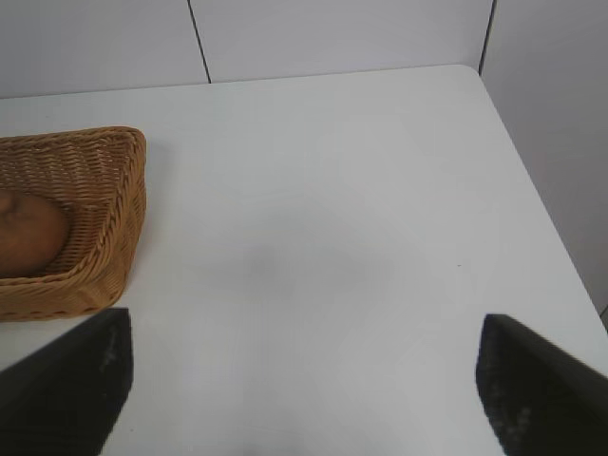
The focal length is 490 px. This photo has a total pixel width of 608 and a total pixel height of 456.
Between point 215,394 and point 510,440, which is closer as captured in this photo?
point 510,440

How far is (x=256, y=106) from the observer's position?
26.40 inches

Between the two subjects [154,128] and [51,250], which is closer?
[51,250]

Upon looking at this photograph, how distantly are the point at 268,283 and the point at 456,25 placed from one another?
0.462 metres

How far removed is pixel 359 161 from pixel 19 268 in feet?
1.192

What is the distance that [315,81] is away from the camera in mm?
710

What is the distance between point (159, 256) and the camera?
0.480m

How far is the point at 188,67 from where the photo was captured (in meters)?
0.705

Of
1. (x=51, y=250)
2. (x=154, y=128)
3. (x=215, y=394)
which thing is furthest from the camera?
(x=154, y=128)

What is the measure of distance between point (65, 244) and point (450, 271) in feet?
1.234

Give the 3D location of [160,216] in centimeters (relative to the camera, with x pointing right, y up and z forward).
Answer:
(-15.7, 0.2, 52.2)

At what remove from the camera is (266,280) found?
1.480 ft

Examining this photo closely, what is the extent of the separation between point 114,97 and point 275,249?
0.396 metres

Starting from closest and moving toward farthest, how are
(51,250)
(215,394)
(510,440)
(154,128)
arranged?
1. (510,440)
2. (215,394)
3. (51,250)
4. (154,128)

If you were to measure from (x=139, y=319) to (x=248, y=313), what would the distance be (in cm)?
9.6

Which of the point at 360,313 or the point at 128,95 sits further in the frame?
the point at 128,95

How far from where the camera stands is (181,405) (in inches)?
14.64

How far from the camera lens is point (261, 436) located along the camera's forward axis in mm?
351

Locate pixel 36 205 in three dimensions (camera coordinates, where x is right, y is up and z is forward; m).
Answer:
(-0.253, 0.011, 0.461)

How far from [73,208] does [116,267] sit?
0.143 meters

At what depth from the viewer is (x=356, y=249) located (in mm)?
472

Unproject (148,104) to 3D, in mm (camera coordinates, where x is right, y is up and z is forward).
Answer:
(-224, 160, 691)

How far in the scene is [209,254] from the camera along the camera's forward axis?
47.9 centimetres
